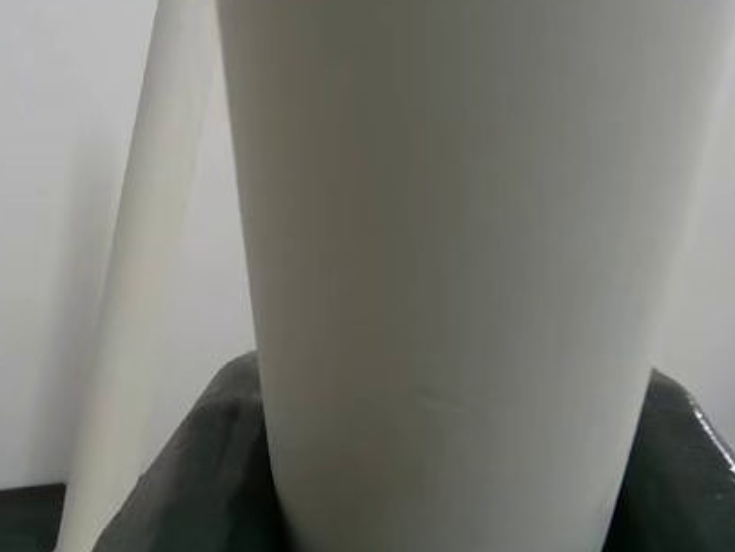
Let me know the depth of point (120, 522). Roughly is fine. 0.06 metres
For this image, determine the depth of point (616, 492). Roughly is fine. 0.06 metres
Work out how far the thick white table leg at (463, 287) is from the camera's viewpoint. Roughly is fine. 0.05 metres
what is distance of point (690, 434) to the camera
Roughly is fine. 0.06 metres
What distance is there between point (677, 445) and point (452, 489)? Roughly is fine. 0.02 metres
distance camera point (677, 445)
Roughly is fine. 0.06 metres
